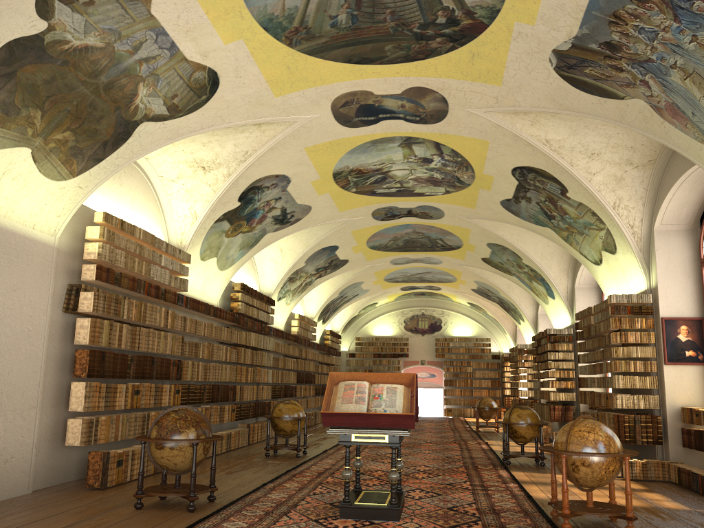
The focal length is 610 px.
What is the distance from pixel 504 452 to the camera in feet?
48.7

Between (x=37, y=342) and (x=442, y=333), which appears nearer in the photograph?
(x=37, y=342)

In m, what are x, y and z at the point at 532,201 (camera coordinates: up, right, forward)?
(1.97, 4.74, 16.02)

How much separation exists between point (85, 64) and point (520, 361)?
2544cm

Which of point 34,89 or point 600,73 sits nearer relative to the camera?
point 34,89

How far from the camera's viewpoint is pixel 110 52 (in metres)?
8.81

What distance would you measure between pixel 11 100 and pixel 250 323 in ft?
39.1

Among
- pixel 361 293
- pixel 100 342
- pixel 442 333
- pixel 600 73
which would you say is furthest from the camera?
pixel 442 333

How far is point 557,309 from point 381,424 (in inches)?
636

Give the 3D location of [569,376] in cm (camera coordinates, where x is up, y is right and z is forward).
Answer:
(-337, 731, 2048)

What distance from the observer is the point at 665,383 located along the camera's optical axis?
12.7 meters

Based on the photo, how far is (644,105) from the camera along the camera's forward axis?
31.1 ft

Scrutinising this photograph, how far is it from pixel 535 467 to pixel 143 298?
9.58 meters

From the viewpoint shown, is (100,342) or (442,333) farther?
(442,333)

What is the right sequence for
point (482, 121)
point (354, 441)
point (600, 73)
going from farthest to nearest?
1. point (482, 121)
2. point (600, 73)
3. point (354, 441)

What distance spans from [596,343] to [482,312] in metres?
24.0

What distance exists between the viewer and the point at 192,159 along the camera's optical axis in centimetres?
1362

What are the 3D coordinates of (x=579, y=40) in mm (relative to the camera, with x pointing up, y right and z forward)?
(3470, 3351, 8990)

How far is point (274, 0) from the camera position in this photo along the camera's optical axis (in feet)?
29.5

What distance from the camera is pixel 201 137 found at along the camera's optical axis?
1282cm

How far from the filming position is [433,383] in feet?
135

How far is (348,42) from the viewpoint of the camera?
10.3 m

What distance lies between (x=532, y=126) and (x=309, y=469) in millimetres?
8478
